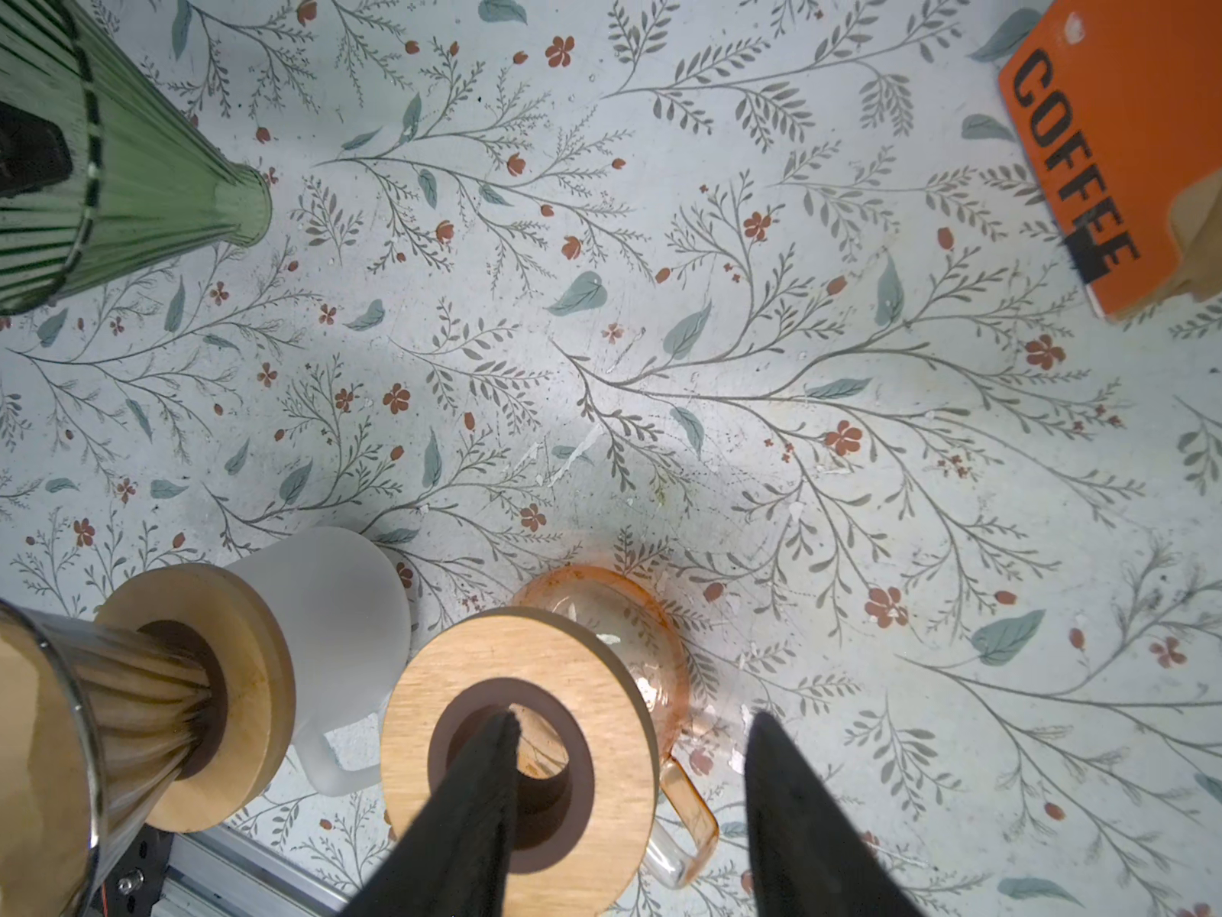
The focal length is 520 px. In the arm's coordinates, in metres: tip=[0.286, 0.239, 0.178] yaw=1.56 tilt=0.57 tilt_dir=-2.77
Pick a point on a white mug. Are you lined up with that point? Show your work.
White mug: pixel (324, 578)
Where the gripper would land: (704, 573)
Error right in the image ≈ -0.178 m
Error up in the image ≈ 0.000 m
Image right, in the arm's axes = (cos(yaw), sin(yaw)) = (cos(1.56), sin(1.56)) = (0.011, 1.000)
Image up, in the arm's axes = (-sin(yaw), cos(yaw)) = (-1.000, 0.011)
Move = error right × image right + error up × image up = -0.178 × (0.011, 1.000) + 0.000 × (-1.000, 0.011) = (-0.002, -0.178) m
Target = tip + move = (0.286, 0.239) + (-0.002, -0.178) = (0.284, 0.061) m
Distance to move = √((-0.002)² + (-0.178)²) = 0.178 m
Lined up (within 0.02 m)? 0.178 ≥ 0.02, so no
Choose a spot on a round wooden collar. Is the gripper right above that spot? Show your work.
Round wooden collar: pixel (196, 597)
Where the gripper would land: (704, 573)
Error right in the image ≈ -0.195 m
Error up in the image ≈ 0.001 m
Image right, in the arm's axes = (cos(yaw), sin(yaw)) = (cos(1.56), sin(1.56)) = (0.011, 1.000)
Image up, in the arm's axes = (-sin(yaw), cos(yaw)) = (-1.000, 0.011)
Move = error right × image right + error up × image up = -0.195 × (0.011, 1.000) + 0.001 × (-1.000, 0.011) = (-0.003, -0.195) m
Target = tip + move = (0.286, 0.239) + (-0.003, -0.195) = (0.283, 0.044) m
Distance to move = √((-0.003)² + (-0.195)²) = 0.195 m
Lined up (within 0.02 m)? 0.195 ≥ 0.02, so no
